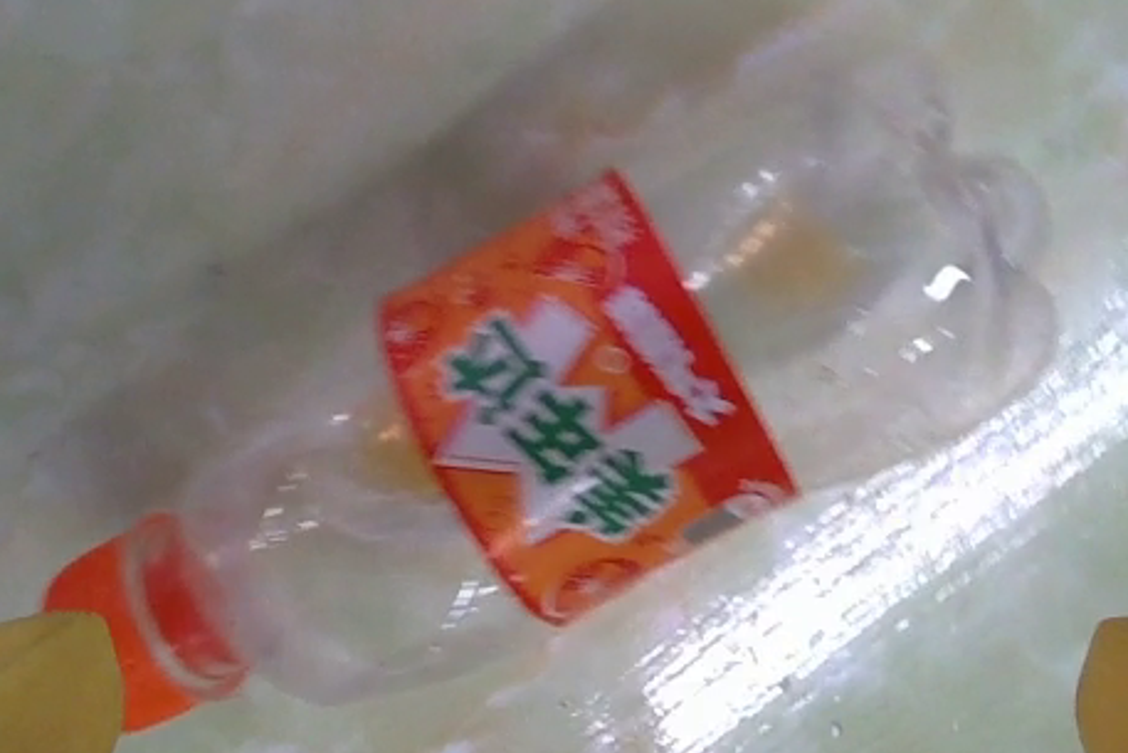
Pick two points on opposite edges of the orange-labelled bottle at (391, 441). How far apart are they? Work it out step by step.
Real span ≈ 17.1 cm
Edge pixels: (54, 607), (965, 160)
Span in pixels = √((965 − 54)² + (607 − 160)²) = 1015 px
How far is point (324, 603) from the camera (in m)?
0.134
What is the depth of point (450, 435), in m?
0.126
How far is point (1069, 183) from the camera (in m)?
0.180
